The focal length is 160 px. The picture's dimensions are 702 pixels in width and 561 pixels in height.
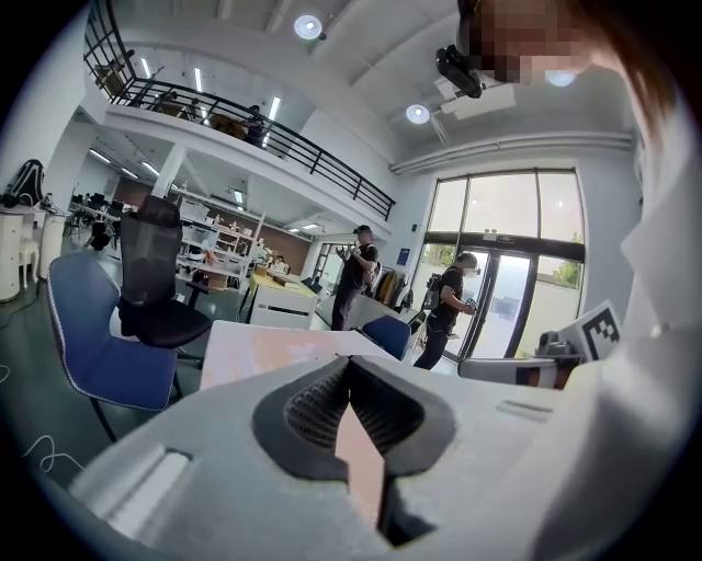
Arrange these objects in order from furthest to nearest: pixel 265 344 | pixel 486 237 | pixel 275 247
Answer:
pixel 275 247
pixel 486 237
pixel 265 344

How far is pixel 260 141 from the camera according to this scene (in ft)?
8.91

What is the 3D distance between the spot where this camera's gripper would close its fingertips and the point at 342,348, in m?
0.61

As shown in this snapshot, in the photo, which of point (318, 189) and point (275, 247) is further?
point (275, 247)

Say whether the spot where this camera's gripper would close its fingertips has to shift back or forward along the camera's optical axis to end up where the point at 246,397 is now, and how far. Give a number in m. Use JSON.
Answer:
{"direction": "back", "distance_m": 0.060}

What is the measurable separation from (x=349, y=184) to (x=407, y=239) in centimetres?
207.2

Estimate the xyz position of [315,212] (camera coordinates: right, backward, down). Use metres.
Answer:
(-0.976, -4.441, -1.825)

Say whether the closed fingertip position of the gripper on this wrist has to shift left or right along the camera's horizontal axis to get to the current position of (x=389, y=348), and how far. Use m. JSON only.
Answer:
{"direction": "right", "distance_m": 0.273}

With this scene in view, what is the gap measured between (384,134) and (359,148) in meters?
1.03

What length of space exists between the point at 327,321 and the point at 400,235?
2.96 metres

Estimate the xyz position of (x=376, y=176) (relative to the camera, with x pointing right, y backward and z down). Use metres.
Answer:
(0.787, -4.439, -2.953)

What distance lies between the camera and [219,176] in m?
3.34

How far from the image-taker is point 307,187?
3.20 meters

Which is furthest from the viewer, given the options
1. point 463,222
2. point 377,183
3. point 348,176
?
point 377,183

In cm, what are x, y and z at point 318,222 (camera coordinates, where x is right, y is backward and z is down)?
(-104.7, -533.1, -179.6)

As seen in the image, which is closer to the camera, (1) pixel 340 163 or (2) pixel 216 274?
(2) pixel 216 274

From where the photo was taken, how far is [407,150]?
458.8 cm

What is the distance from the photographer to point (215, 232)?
257.1 cm

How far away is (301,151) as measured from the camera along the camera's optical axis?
10.863ft

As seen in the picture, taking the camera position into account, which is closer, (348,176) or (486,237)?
(486,237)

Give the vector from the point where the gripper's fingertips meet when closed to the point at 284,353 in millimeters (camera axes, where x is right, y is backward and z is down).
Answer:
(-219, -378, 195)

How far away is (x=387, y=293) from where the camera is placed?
12.059 feet

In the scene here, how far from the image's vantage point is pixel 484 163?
282.7 centimetres

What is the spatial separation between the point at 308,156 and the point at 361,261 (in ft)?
10.51

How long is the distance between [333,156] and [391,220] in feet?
7.82

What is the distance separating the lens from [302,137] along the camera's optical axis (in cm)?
297.4

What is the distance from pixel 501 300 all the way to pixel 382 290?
249.5cm
